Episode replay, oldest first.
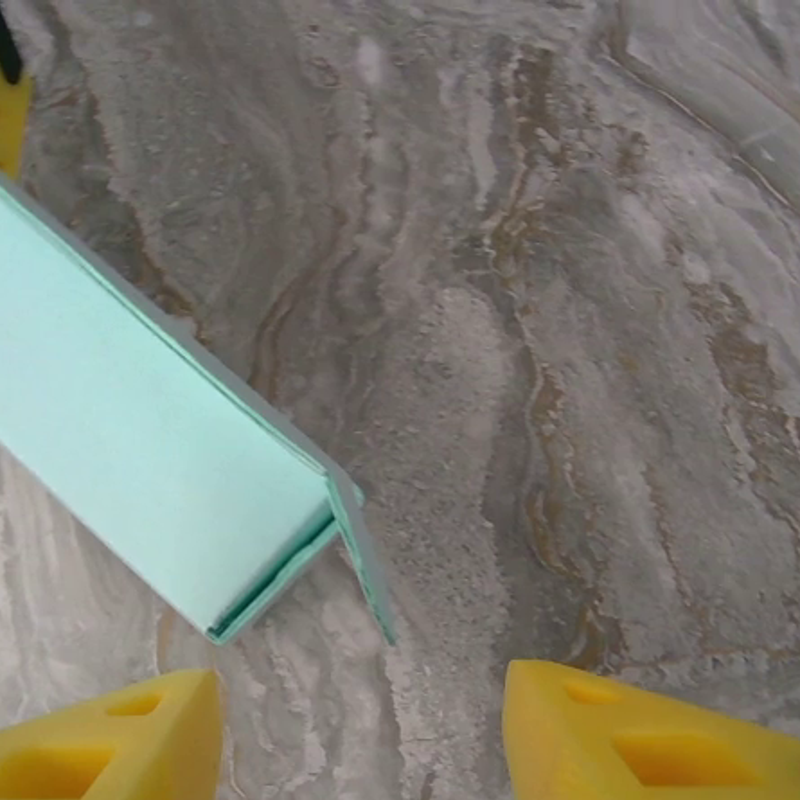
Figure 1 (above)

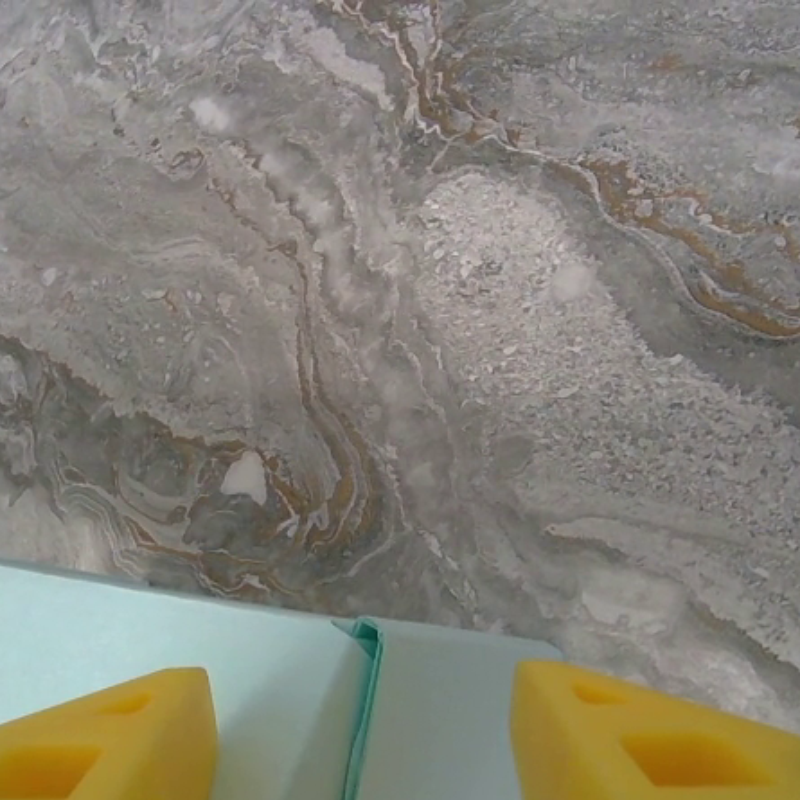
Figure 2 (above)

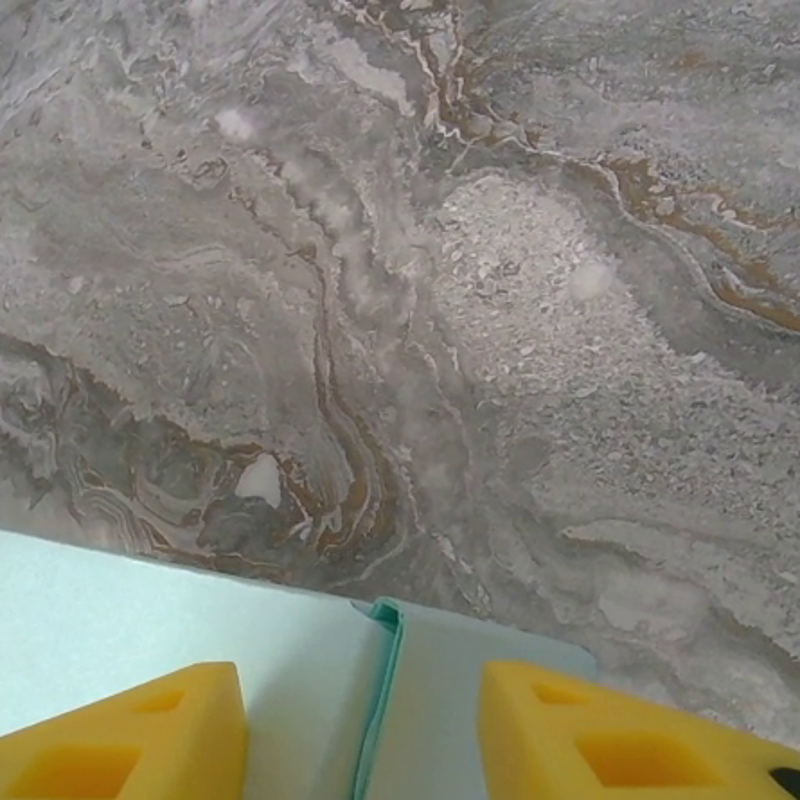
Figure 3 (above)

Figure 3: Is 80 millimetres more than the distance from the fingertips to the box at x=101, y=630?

yes

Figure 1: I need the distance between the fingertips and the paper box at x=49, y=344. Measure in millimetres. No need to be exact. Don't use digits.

ninety millimetres

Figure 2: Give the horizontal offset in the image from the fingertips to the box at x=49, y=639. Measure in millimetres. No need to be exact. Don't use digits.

fifty-four millimetres to the left

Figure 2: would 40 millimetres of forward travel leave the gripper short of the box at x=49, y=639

no

